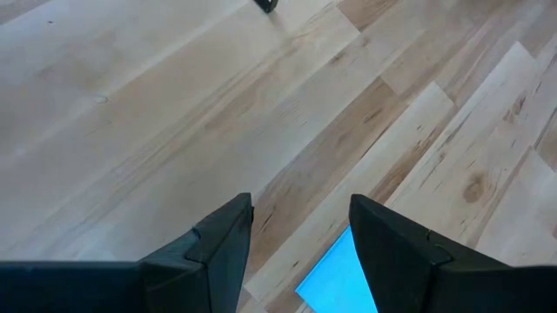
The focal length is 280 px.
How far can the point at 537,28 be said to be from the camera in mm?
365

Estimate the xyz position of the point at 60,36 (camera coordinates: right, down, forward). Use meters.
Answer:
(-0.174, -0.097, 0.221)

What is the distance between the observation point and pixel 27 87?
0.683 ft

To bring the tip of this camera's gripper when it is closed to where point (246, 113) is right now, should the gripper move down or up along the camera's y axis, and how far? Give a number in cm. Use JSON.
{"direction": "up", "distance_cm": 5.9}

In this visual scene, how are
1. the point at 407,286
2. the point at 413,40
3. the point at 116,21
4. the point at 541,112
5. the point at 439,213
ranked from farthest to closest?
the point at 541,112 > the point at 413,40 > the point at 439,213 > the point at 116,21 > the point at 407,286

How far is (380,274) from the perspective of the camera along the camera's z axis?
0.08 meters

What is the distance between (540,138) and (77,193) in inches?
18.59

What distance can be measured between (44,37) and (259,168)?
0.20 meters

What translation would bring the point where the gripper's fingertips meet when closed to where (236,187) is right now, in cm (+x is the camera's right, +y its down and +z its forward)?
(-4.6, 0.4, 12.3)

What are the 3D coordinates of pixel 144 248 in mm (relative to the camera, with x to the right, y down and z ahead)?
(-100, 66, 207)

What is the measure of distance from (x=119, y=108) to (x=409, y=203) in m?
0.27

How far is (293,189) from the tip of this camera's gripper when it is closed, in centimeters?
13.4

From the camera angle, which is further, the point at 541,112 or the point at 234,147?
the point at 541,112

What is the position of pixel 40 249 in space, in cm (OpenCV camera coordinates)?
(-16.5, 6.2, 19.2)

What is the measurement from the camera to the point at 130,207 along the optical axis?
0.690 ft

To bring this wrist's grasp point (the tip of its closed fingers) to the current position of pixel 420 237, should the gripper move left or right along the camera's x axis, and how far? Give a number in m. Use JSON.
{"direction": "right", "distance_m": 0.025}

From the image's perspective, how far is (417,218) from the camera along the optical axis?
0.27 metres

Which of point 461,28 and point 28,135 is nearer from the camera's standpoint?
point 28,135

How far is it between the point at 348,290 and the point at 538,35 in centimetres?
41.0

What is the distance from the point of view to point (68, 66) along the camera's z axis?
21.8 centimetres

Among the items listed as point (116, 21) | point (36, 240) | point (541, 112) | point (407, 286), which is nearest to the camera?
point (407, 286)

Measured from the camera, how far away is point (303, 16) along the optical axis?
0.918 feet

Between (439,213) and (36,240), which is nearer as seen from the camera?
(36,240)

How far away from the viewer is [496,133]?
31.3cm

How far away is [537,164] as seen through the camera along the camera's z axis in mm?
319

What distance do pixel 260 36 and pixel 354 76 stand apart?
10.0cm

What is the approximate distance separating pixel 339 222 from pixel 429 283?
191 mm
